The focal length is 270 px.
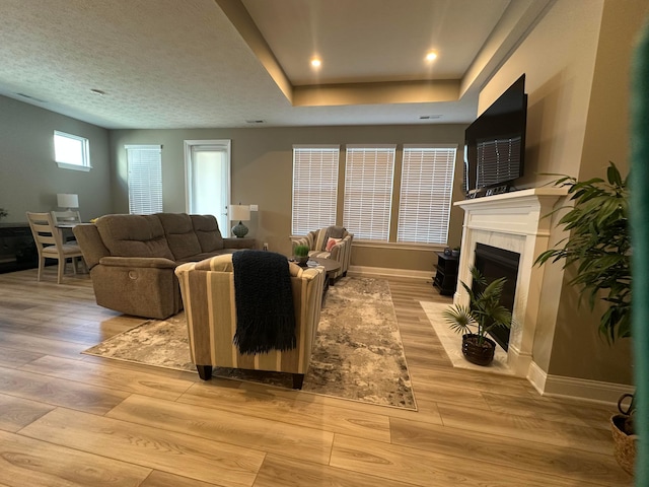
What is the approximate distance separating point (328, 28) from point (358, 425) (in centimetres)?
342

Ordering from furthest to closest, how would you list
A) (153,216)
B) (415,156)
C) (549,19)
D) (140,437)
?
1. (415,156)
2. (153,216)
3. (549,19)
4. (140,437)

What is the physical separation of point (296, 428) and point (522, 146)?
2467mm

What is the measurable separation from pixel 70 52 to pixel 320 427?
4256 mm

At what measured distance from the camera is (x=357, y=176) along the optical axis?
4.96 meters

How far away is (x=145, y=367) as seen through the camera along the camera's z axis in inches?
77.9

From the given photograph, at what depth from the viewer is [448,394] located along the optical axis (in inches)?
72.4

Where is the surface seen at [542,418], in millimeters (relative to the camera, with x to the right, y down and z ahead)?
(1339, 1077, 1647)

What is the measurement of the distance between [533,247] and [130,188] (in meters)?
7.08

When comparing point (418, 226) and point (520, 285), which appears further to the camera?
point (418, 226)

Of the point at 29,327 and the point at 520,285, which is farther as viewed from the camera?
the point at 29,327

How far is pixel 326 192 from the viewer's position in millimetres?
5129

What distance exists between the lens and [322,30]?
274 centimetres

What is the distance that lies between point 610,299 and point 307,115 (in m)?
4.19

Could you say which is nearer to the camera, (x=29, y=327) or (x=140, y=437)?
(x=140, y=437)

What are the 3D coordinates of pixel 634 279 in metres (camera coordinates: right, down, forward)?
(0.38, 0.04, 0.33)

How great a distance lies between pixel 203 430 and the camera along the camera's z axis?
1481 mm

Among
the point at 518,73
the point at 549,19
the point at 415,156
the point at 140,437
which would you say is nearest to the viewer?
the point at 140,437

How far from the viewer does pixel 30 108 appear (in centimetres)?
445

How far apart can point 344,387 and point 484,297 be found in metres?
1.27

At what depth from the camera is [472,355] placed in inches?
86.6

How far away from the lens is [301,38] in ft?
9.39

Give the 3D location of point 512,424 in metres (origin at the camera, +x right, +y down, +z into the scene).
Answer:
(1.12, 1.08, 1.60)
